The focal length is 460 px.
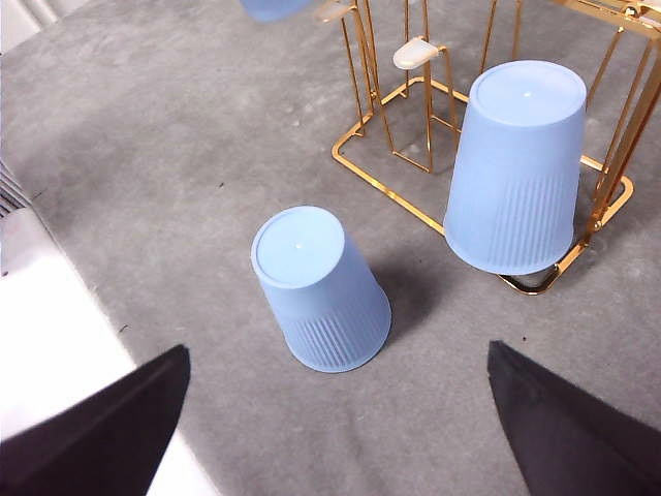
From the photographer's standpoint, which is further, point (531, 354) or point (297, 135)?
point (297, 135)

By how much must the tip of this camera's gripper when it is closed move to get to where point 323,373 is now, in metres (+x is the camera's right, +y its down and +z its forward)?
(-0.012, 0.061, 0.209)

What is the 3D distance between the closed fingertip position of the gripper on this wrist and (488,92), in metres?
0.18

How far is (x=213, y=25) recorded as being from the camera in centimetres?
60.2

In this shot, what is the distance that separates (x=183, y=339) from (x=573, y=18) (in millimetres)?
482

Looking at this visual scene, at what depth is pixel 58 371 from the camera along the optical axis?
379 mm

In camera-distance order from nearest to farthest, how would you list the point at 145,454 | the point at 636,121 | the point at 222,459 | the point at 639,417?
the point at 145,454 → the point at 636,121 → the point at 639,417 → the point at 222,459

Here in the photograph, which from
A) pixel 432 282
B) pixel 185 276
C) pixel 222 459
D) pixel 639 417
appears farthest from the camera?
pixel 185 276

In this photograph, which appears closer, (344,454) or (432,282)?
(344,454)

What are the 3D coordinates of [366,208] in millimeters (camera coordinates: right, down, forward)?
(24, -33, 401)

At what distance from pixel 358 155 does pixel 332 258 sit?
0.671 feet

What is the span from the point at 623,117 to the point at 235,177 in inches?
12.63

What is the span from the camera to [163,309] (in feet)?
1.28

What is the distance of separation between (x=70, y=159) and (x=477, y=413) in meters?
0.49

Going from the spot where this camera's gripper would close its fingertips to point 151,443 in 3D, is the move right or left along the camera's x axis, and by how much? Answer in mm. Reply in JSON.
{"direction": "left", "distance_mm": 42}

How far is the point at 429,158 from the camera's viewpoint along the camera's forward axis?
396mm

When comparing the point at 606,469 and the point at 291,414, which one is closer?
the point at 606,469

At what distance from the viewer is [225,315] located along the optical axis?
374mm

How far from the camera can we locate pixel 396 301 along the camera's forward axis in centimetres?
35.0

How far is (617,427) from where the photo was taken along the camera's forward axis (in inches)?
3.14

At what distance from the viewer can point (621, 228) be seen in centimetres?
34.2

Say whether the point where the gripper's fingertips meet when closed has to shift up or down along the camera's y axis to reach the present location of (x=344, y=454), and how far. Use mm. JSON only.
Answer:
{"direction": "down", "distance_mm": 104}

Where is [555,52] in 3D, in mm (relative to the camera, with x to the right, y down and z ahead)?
(209, -187, 451)

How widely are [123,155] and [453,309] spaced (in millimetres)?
385

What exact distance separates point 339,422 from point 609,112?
0.34m

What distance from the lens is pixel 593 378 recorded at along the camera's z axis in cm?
29.4

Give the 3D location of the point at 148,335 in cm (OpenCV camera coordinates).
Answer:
(-15.4, 7.2, 37.9)
